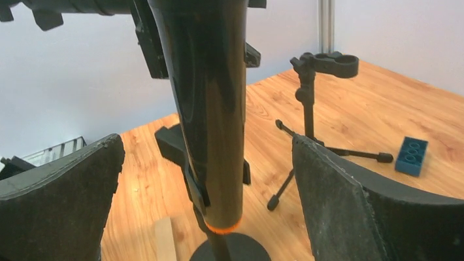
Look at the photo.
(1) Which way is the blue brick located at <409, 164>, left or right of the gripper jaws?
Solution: Confirmed: right.
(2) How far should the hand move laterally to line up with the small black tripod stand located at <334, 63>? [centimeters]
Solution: 15.0 cm right or so.
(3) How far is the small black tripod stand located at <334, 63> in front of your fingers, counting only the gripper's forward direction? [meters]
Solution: 0.181 m in the pointing direction.
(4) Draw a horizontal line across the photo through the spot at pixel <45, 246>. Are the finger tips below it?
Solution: No.
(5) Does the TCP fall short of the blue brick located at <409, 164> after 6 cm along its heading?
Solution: yes
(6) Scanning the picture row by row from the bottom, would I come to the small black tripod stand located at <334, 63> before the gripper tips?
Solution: No.
